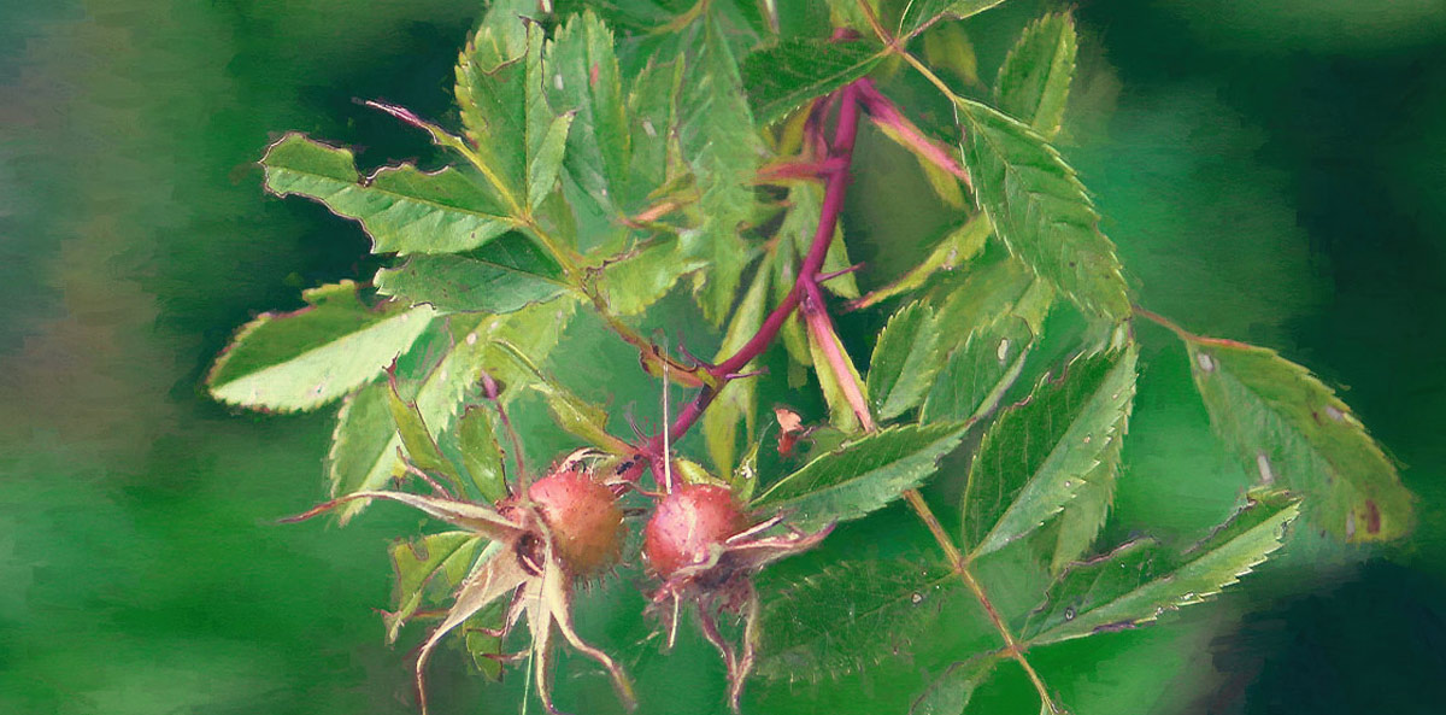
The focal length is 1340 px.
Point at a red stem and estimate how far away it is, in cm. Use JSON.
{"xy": [801, 282], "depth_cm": 16.2}
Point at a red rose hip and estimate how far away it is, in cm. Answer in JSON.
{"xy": [689, 527], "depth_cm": 13.8}
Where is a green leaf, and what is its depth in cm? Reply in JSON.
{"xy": [718, 163], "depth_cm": 15.1}
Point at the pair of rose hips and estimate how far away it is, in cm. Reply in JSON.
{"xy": [605, 528], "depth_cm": 14.0}
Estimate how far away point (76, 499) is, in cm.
21.5
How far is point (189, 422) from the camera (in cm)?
21.2
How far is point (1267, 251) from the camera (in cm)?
18.4
